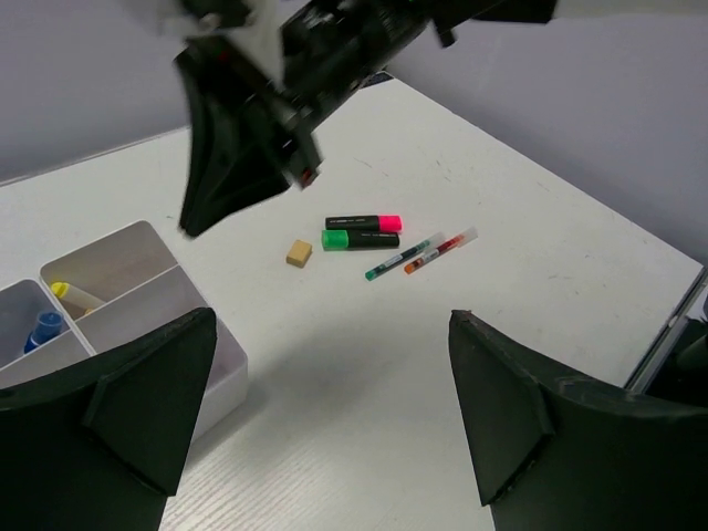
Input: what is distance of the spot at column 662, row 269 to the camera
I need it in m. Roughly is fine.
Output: I'd estimate 0.65 m.
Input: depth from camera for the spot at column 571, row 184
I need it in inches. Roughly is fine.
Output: 30 in.
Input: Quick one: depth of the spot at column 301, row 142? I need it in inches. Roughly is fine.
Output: Somewhere near 10 in.
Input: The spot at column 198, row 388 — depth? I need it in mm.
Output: Approximately 134 mm.
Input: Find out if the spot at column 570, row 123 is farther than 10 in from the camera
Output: yes
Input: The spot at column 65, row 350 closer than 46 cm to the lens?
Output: yes
